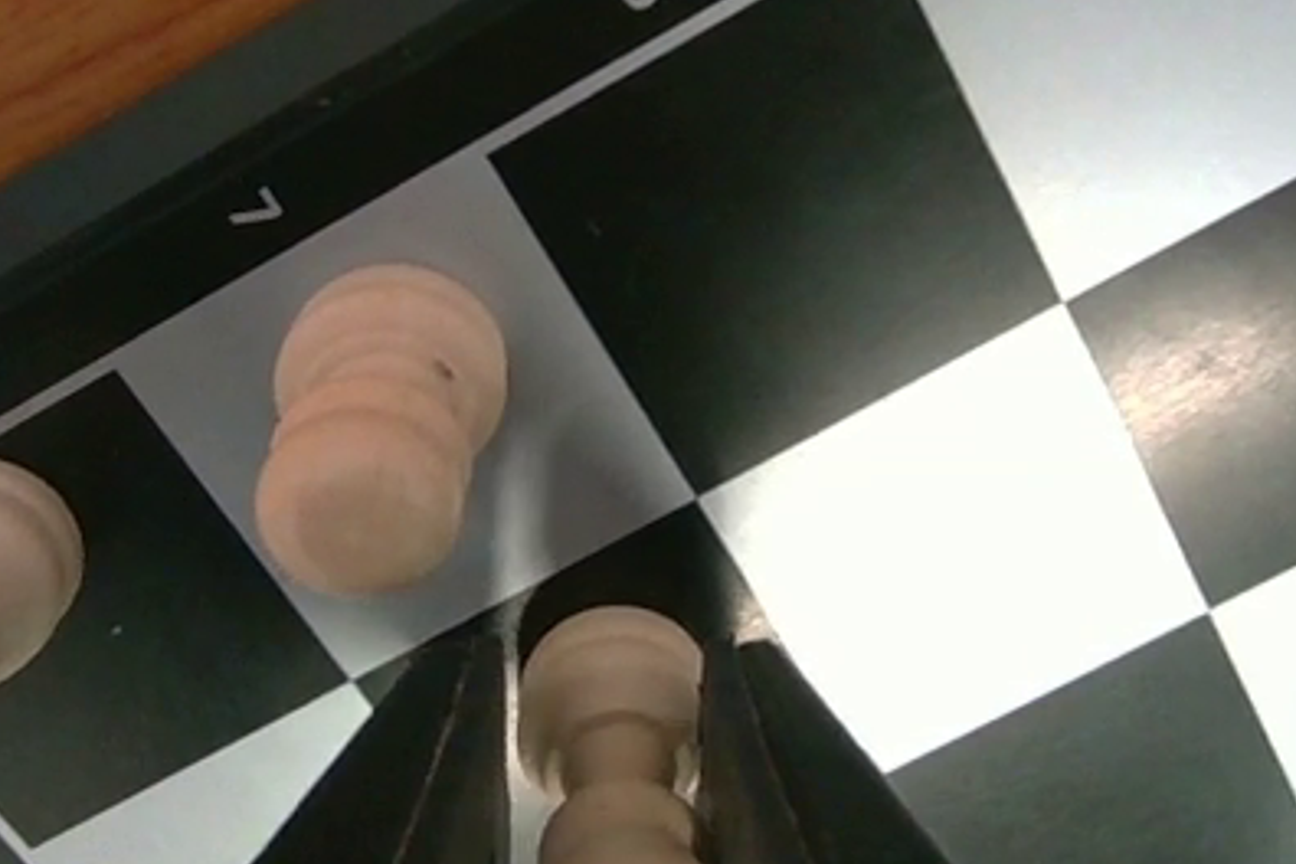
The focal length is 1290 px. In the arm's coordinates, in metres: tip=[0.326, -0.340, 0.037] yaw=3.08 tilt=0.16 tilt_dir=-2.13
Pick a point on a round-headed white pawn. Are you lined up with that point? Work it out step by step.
Round-headed white pawn: at (394, 358)
Where the gripper would land: (605, 720)
Offset right in the image ≈ -0.014 m
Offset up in the image ≈ 0.031 m
Image right, in the arm's axes = (cos(yaw), sin(yaw)) = (cos(3.08), sin(3.08)) = (-0.998, 0.062)
Image up, in the arm's axes = (-sin(yaw), cos(yaw)) = (-0.062, -0.998)
Move = offset right × image right + offset up × image up = -0.014 × (-0.998, 0.062) + 0.031 × (-0.062, -0.998) = (0.012, -0.032) m
Target = tip + move = (0.326, -0.340) + (0.012, -0.032) = (0.338, -0.372) m
Length of the move = √(0.012² + (-0.032)²) = 0.034 m
Lined up (within 0.02 m)? 0.034 ≥ 0.02, so no
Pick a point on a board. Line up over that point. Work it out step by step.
Board: at (1035, 162)
Where the gripper would land: (605, 720)
Offset right in the image ≈ 0.032 m
Offset up in the image ≈ 0.040 m
Image right, in the arm's axes = (cos(yaw), sin(yaw)) = (cos(3.08), sin(3.08)) = (-0.998, 0.062)
Image up, in the arm's axes = (-sin(yaw), cos(yaw)) = (-0.062, -0.998)
Move = offset right × image right + offset up × image up = 0.032 × (-0.998, 0.062) + 0.040 × (-0.062, -0.998) = (-0.034, -0.038) m
Target = tip + move = (0.326, -0.340) + (-0.034, -0.038) = (0.292, -0.378) m
Length of the move = √((-0.034)² + (-0.038)²) = 0.051 m
Lined up before moving (within 0.02 m)? 0.051 ≥ 0.02, so no
